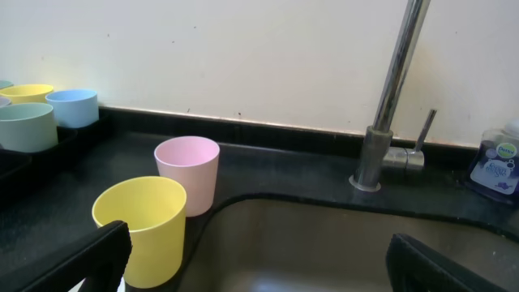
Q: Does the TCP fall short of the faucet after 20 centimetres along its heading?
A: yes
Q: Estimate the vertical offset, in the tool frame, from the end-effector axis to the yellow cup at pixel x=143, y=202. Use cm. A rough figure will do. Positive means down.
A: 10
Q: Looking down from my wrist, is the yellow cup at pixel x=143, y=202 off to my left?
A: yes
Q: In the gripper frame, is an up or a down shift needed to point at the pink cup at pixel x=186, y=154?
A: down
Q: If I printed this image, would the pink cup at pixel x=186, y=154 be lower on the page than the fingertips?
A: no
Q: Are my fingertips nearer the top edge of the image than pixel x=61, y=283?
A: yes
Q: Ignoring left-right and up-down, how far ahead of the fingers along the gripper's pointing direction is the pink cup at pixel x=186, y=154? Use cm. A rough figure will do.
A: 23
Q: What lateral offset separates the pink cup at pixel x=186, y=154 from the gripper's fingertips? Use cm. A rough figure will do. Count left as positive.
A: 10
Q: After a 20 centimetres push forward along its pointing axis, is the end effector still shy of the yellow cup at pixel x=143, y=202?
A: no
